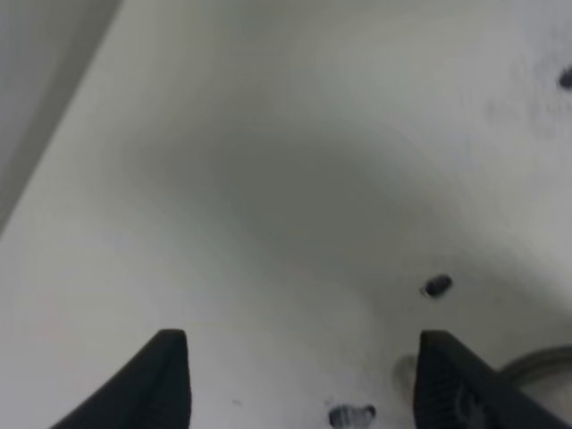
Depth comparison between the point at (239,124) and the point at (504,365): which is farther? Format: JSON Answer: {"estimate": "point at (239,124)"}
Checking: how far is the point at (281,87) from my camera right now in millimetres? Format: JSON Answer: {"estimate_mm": 244}
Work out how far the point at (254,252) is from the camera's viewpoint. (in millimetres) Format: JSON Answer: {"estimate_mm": 246}
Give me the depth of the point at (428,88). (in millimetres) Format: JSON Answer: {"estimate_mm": 222}
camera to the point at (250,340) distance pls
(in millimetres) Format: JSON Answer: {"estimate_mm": 245}
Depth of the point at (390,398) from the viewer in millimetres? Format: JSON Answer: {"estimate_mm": 223}
